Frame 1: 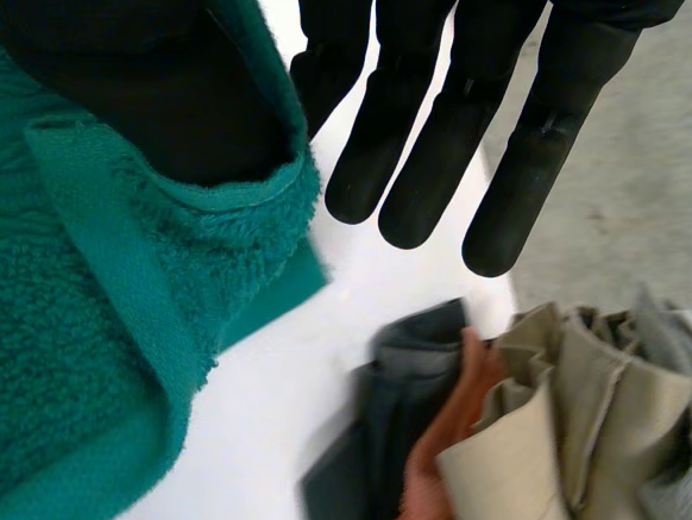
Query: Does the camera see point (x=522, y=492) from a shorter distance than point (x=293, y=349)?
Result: Yes.
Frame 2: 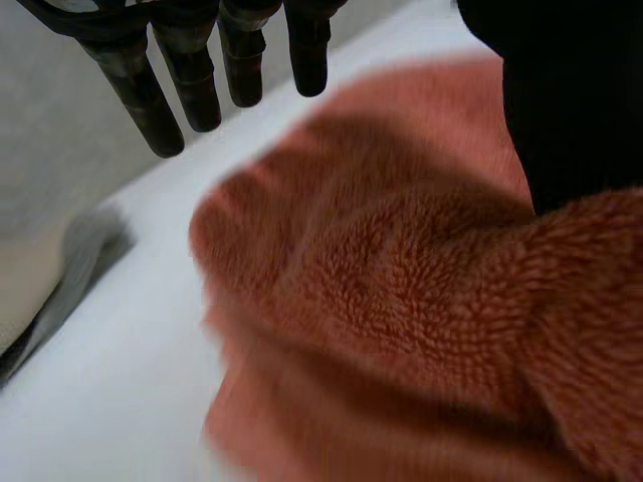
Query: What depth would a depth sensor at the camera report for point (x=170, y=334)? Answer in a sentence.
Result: Along the camera's viewing axis, point (x=170, y=334) is 22 cm out.
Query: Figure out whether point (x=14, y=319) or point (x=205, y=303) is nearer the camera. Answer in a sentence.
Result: Looking at point (x=205, y=303) and point (x=14, y=319), what sits nearer the lens is point (x=205, y=303).
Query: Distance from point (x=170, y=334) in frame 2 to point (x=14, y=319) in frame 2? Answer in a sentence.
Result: The vector from point (x=14, y=319) in frame 2 to point (x=170, y=334) in frame 2 has a length of 13 cm.
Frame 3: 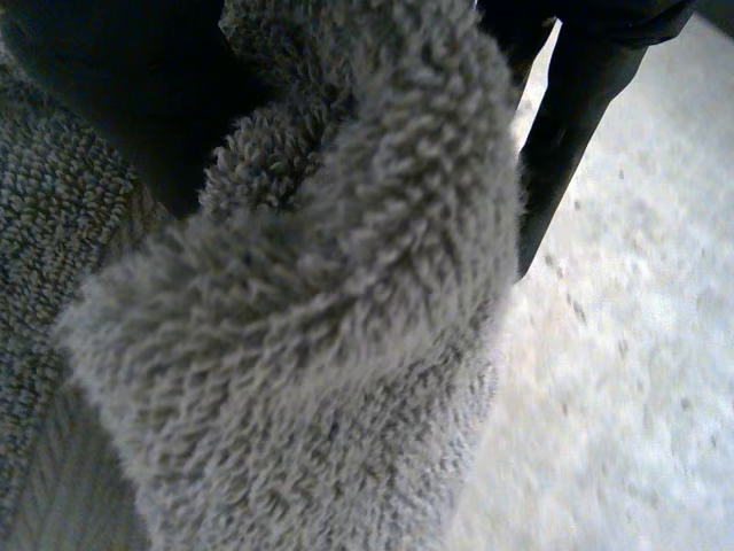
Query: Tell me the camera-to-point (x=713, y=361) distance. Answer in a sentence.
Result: Point (x=713, y=361) has a depth from the camera of 62 cm.
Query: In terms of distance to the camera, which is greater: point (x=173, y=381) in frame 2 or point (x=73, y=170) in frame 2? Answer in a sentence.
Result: Ranking point (x=173, y=381) in frame 2 and point (x=73, y=170) in frame 2 by depth, the farther comes out as point (x=73, y=170) in frame 2.
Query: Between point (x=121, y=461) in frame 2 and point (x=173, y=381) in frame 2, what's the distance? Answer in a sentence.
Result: The distance of point (x=121, y=461) in frame 2 from point (x=173, y=381) in frame 2 is about 4 cm.
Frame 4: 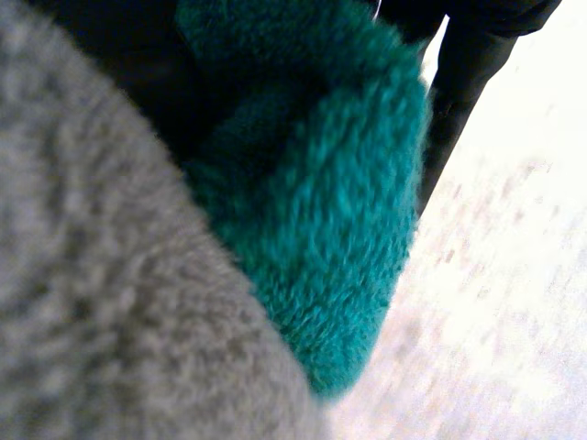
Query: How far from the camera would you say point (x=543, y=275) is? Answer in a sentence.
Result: The range from the camera to point (x=543, y=275) is 47 cm.
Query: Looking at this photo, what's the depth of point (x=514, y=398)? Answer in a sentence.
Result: The camera sees point (x=514, y=398) at a depth of 44 cm.
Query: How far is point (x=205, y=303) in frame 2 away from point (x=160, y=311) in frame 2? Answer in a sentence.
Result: Point (x=160, y=311) in frame 2 lies at a distance from point (x=205, y=303) in frame 2 of about 4 cm.
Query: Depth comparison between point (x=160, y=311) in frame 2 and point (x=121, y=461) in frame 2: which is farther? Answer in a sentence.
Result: Checking point (x=160, y=311) in frame 2 against point (x=121, y=461) in frame 2, the farther from the camera turns out to be point (x=160, y=311) in frame 2.
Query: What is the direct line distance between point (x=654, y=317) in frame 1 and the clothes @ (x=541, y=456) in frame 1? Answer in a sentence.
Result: The distance of point (x=654, y=317) in frame 1 from the clothes @ (x=541, y=456) in frame 1 is about 11 cm.
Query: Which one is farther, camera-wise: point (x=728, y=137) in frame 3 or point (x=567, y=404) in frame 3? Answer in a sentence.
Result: For point (x=728, y=137) in frame 3 versus point (x=567, y=404) in frame 3, the deeper object is point (x=728, y=137) in frame 3.
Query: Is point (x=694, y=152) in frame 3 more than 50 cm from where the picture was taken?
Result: Yes.
